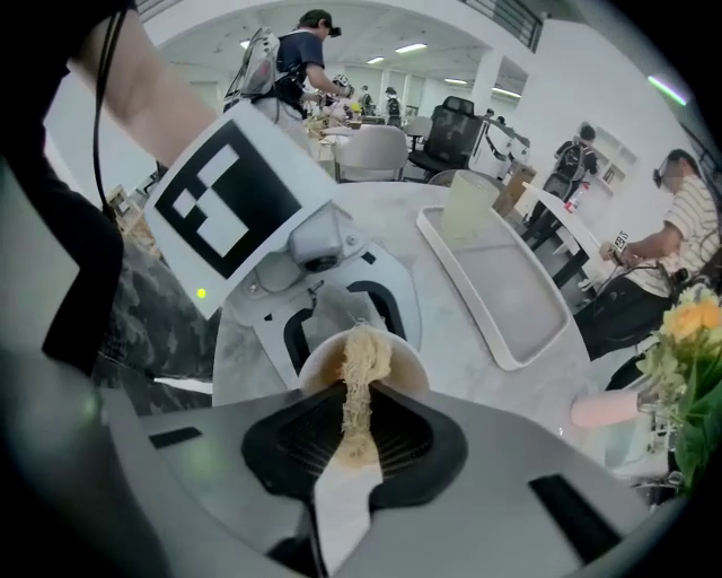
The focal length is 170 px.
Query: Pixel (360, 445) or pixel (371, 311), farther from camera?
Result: pixel (371, 311)
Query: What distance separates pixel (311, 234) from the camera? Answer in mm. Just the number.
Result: 92
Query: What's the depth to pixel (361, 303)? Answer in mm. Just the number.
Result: 221
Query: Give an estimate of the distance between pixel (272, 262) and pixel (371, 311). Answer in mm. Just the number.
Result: 140
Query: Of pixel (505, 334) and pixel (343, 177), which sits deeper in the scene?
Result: pixel (343, 177)
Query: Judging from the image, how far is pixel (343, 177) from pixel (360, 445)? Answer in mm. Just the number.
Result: 1294
